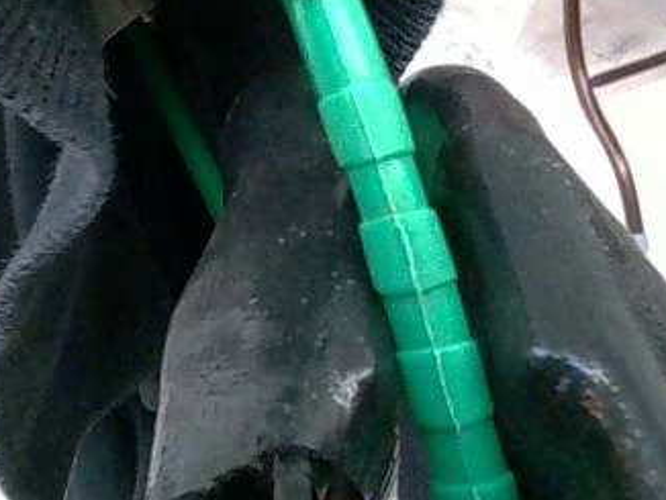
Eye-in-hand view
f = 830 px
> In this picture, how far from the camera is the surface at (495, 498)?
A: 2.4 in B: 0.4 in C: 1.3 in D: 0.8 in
A: 2.4 in
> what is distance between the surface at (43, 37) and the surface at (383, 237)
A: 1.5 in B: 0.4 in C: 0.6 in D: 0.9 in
A: 1.5 in
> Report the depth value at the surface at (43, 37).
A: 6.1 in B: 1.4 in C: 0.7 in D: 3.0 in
D: 3.0 in
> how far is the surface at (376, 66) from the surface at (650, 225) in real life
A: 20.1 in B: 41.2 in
B: 41.2 in
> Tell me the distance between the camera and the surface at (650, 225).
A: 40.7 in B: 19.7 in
A: 40.7 in
